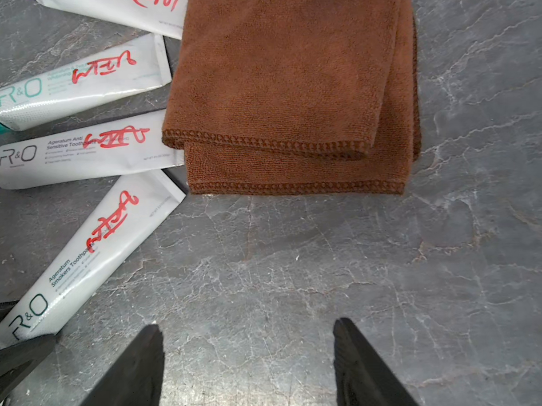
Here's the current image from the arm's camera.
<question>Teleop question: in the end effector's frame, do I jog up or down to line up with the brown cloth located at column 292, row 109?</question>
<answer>Up</answer>
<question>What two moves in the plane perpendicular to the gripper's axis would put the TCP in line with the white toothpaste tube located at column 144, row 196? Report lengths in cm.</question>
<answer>Left by 7.9 cm; down by 2.2 cm</answer>
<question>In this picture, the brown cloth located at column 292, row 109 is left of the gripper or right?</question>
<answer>Right</answer>
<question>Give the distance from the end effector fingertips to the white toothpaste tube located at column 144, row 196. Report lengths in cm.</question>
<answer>15.8 cm</answer>
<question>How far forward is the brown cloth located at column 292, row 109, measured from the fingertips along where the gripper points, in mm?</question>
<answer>120 mm</answer>
